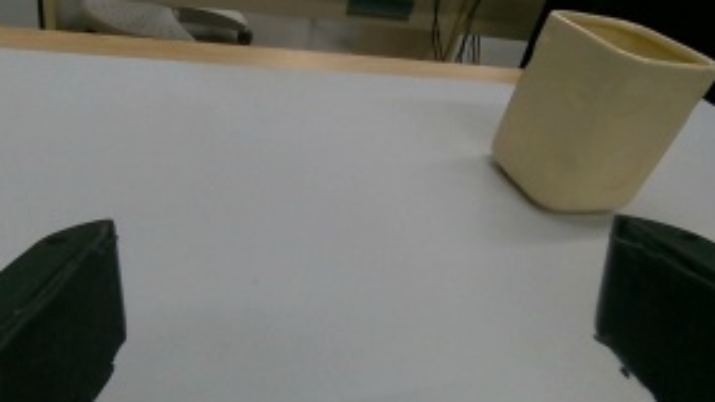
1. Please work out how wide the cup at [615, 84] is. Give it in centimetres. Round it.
10 centimetres wide.
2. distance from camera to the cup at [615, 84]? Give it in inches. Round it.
Depth: 12 inches.
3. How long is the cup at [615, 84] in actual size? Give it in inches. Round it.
Probably 6 inches.
